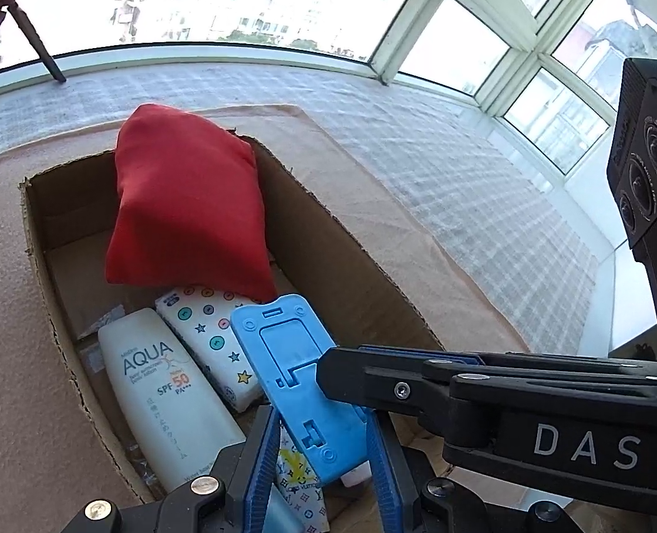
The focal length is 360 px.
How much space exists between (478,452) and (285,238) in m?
0.208

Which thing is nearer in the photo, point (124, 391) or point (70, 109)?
point (124, 391)

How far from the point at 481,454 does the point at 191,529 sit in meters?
0.061

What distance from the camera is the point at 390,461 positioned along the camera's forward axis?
0.270ft

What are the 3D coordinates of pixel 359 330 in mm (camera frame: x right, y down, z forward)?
(20, 41, 230)

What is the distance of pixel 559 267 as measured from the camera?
593 millimetres

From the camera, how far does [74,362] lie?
0.442 ft

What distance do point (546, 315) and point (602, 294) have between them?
15.81 inches

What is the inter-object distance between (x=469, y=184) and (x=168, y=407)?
0.599 m

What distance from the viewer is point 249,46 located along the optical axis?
58.6 cm

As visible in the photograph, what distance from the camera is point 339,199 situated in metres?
0.371

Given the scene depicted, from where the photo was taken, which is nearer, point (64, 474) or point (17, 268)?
point (64, 474)

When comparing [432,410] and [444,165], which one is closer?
[432,410]

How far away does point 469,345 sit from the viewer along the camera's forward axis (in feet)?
1.028

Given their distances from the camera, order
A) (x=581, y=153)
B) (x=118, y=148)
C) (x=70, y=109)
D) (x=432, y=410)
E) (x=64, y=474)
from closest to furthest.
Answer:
(x=432, y=410), (x=64, y=474), (x=118, y=148), (x=70, y=109), (x=581, y=153)

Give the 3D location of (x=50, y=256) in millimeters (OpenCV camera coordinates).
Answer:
(-187, -15, 194)

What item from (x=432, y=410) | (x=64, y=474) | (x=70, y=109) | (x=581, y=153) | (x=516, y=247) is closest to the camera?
(x=432, y=410)

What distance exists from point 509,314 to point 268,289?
12.25 inches

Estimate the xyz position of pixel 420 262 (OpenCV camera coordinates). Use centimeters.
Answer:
(9.3, -0.5, 36.0)

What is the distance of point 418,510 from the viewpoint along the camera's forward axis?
65mm

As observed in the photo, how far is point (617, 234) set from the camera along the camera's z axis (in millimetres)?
1123

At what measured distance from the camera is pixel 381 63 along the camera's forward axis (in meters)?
0.794
